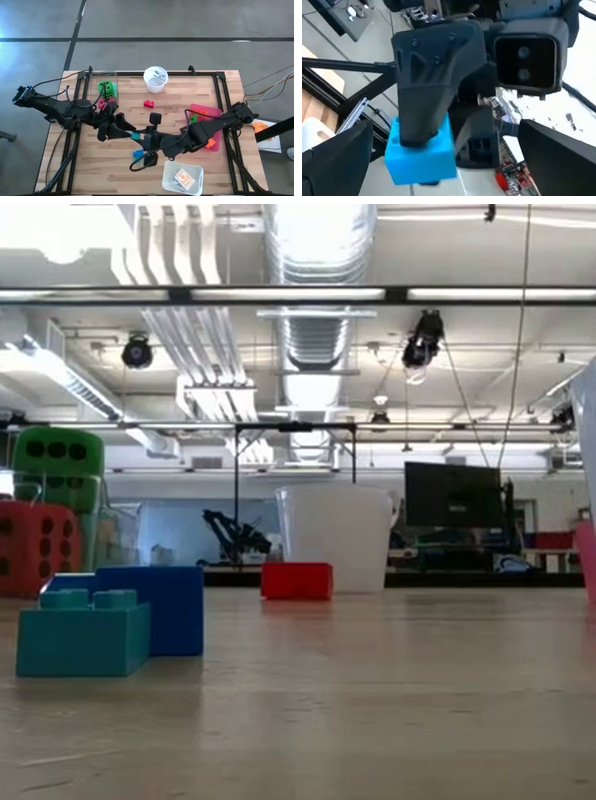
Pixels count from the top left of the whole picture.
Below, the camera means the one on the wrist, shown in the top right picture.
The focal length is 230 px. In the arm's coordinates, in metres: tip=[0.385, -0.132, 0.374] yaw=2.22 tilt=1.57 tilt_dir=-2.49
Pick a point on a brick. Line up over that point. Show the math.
Brick: at (421, 154)
Spot straight below the gripper: (443, 131)
Offset right in the image: about -0.001 m
Offset up in the image: about -0.009 m
Image right, in the arm's axes = (cos(yaw), sin(yaw)) = (cos(2.22), sin(2.22)) = (-0.605, 0.797)
Image up, in the arm's axes = (-sin(yaw), cos(yaw)) = (-0.797, -0.605)
Move = offset right * image right + offset up * image up = -0.001 * (-0.605, 0.797) + (-0.009) * (-0.797, -0.605) = (0.008, 0.005) m
New position = tip + move = (0.385, -0.132) + (0.008, 0.005) = (0.393, -0.127) m
Length of the move = sqrt(0.008^2 + 0.005^2) = 0.009 m
Lined up before the move (within 0.02 m)? 0.009 < 0.02, so yes
